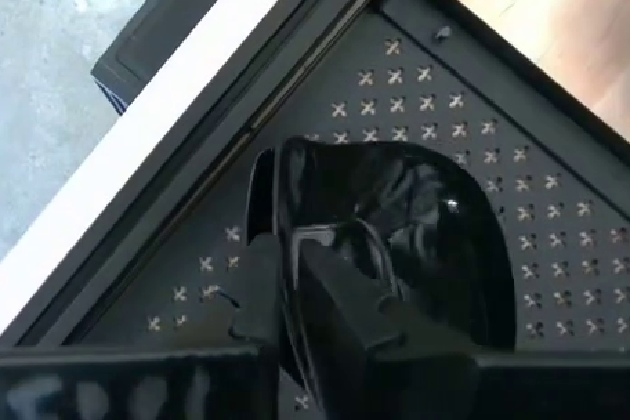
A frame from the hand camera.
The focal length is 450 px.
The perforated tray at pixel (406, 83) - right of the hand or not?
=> Yep
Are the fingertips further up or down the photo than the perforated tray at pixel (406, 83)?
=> Down
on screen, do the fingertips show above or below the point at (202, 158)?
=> Below
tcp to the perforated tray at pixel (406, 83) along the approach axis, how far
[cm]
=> 7.6cm
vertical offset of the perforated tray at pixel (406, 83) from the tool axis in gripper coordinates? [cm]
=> Up: 3.1cm
